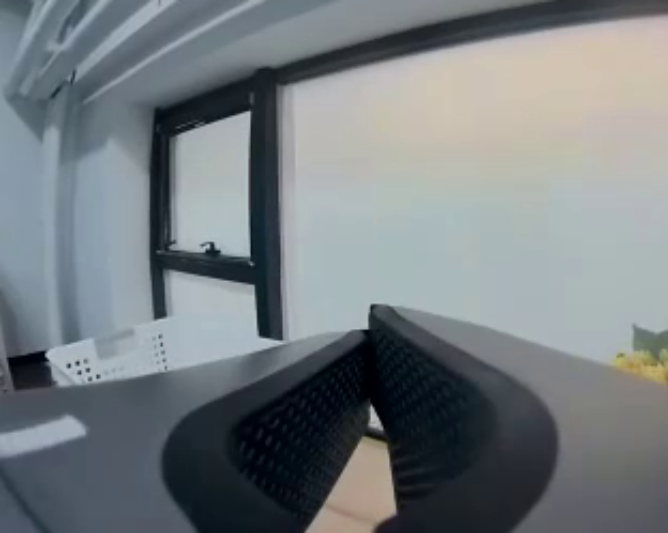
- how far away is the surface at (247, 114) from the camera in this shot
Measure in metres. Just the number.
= 1.40
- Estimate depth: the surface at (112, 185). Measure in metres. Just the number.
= 1.62
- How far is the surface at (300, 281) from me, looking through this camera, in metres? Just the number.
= 1.41
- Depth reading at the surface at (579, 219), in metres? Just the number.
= 0.81
